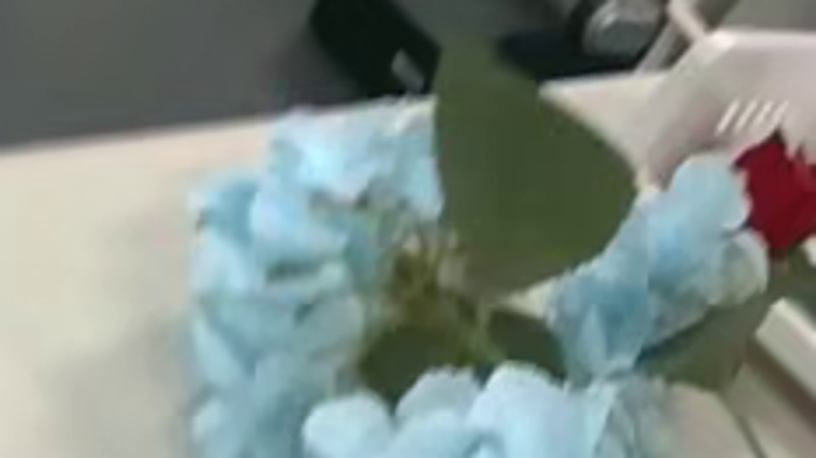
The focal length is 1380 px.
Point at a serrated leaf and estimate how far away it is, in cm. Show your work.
Pixel: (520, 190)
Endpoints: (473, 47), (571, 268)
Apparent span = sqrt((571 - 473)^2 + (268 - 47)^2) = 242 px
True span: about 8.3 cm
Distance = focal length * true span / apparent span = 1380 * 8.3 / 242 = 47.3 cm
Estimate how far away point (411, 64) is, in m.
2.430
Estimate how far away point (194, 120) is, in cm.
218.5
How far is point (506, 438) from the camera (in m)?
0.380
